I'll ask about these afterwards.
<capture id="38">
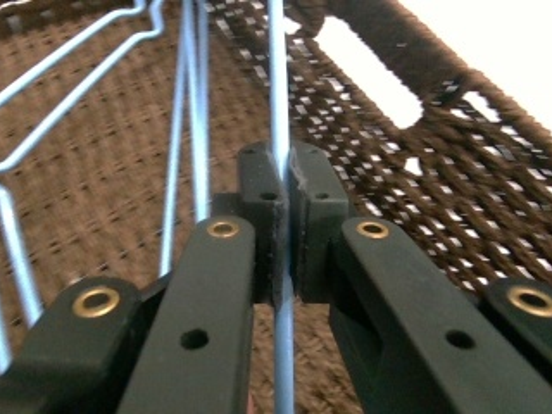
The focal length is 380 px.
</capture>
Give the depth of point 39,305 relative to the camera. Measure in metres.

About 0.174m.

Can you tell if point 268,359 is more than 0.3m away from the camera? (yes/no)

No.

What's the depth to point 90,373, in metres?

I'd say 0.048m.

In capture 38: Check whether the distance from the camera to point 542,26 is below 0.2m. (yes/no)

No.

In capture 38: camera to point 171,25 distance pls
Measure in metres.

Estimated at 0.278m.

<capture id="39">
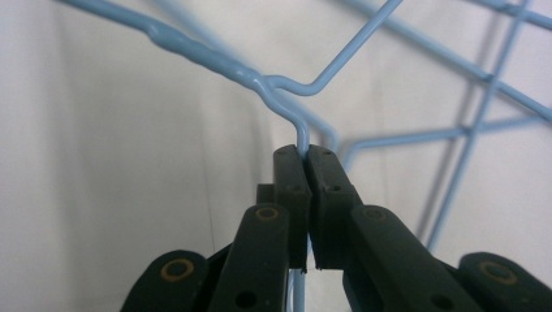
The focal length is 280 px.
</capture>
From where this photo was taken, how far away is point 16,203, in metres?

Roughly 0.127m from the viewpoint.

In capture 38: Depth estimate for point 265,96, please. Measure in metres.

The depth is 0.276m.

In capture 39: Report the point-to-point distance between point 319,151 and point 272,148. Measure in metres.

They're about 0.039m apart.

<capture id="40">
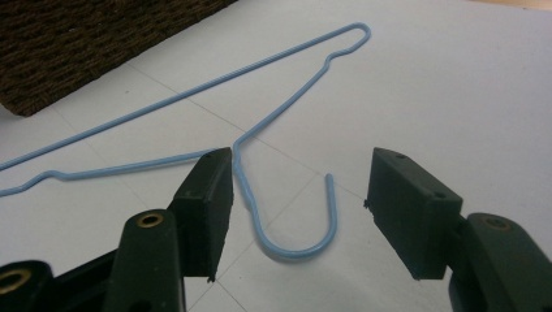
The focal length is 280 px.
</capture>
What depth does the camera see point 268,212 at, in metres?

0.179m or so.

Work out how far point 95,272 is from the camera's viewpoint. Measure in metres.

Roughly 0.062m.

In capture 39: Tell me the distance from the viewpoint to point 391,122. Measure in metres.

Approximately 0.149m.

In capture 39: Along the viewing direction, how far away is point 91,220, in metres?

Maybe 0.131m.

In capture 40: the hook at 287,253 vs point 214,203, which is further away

The hook at 287,253.

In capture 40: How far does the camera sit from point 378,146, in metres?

Its depth is about 0.202m.

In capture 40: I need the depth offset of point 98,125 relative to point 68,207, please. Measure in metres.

Depth difference is 0.060m.

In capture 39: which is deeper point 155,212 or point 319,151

Point 155,212 is the more distant one.

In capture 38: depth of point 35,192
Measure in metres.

About 0.196m.

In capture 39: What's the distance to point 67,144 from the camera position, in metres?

Depth: 0.129m.

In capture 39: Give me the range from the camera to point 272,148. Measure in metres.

Its depth is about 0.141m.

